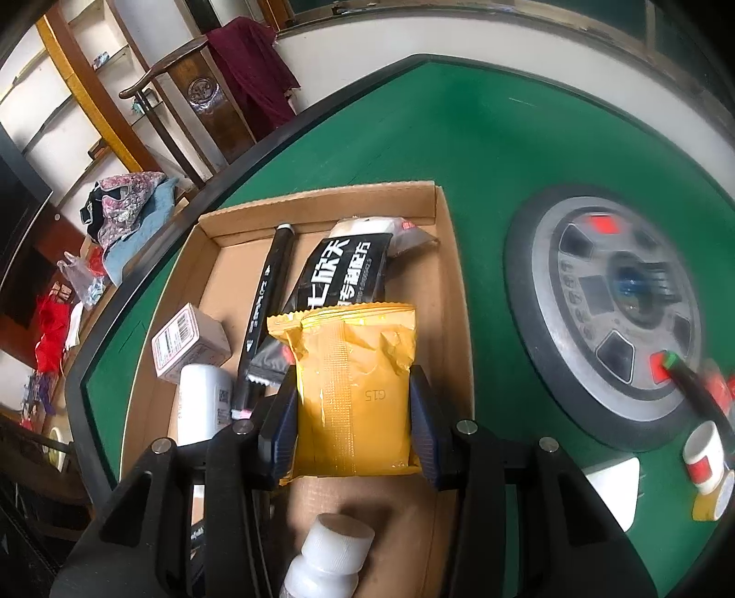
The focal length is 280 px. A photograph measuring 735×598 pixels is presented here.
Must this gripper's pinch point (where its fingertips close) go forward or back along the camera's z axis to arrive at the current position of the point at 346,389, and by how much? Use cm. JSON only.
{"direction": "back", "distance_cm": 2.5}

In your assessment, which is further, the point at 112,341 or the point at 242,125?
the point at 242,125

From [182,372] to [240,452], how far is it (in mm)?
105

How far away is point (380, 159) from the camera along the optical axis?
0.821 ft

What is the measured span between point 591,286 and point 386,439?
0.167 m

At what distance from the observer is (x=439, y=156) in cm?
23.5

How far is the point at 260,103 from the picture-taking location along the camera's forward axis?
0.721 m

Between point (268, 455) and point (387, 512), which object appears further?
point (387, 512)

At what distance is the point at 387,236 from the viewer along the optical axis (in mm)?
152

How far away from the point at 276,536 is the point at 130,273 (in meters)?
0.323

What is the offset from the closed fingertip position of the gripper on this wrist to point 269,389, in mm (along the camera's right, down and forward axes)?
(-51, 15, 31)

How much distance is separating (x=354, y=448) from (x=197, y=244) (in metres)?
0.207

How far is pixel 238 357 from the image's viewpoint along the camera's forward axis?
0.179 metres

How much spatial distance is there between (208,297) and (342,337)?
156 mm

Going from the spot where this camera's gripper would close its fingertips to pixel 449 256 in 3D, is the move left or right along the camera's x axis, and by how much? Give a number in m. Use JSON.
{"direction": "right", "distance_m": 0.051}

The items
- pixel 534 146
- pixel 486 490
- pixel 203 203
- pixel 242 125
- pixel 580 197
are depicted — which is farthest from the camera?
pixel 242 125

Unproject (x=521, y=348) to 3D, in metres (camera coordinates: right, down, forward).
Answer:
(0.096, 0.025, 0.142)

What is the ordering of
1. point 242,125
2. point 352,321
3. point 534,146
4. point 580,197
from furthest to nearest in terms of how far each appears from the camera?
point 242,125 → point 534,146 → point 580,197 → point 352,321

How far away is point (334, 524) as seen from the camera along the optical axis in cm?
9.6

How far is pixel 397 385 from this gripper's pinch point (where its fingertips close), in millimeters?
30

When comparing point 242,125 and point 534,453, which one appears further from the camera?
point 242,125

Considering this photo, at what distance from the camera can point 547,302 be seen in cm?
14.8

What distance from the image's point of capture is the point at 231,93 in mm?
688

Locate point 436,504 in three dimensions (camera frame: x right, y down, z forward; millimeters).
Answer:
(41, 100, 113)

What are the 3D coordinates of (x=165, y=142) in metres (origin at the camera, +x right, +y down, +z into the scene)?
(-0.599, -0.514, 0.651)

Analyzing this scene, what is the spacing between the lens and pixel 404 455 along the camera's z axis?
0.097 metres

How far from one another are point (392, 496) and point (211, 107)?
39.60 inches
